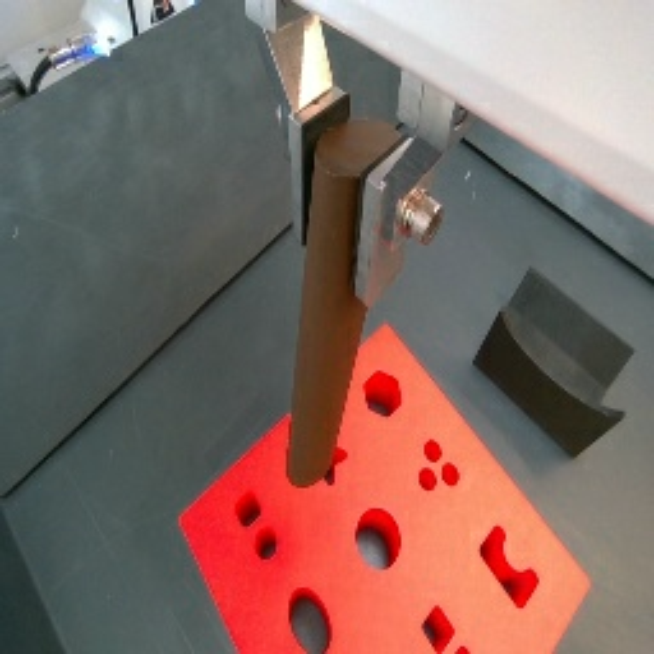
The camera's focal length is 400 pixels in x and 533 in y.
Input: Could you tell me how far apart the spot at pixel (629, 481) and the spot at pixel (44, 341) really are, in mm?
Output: Somewhere around 568 millimetres.
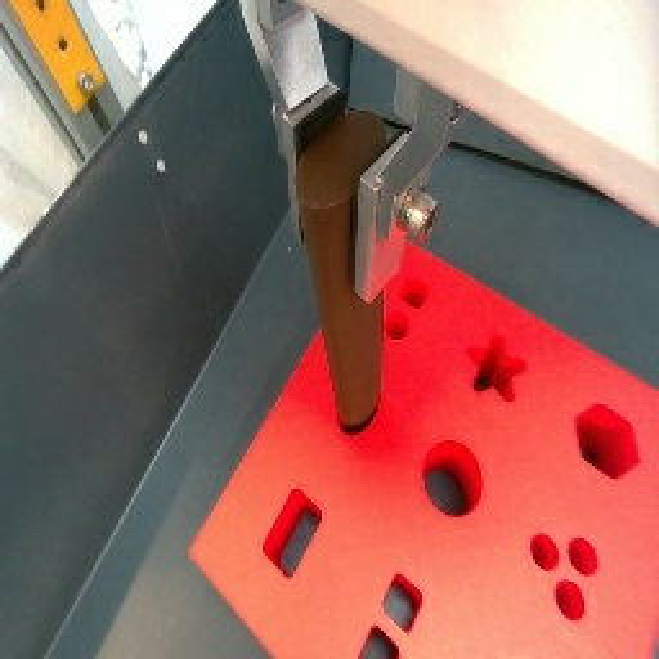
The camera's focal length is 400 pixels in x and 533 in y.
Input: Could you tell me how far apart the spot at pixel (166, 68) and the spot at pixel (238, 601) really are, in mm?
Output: Somewhere around 272 millimetres.
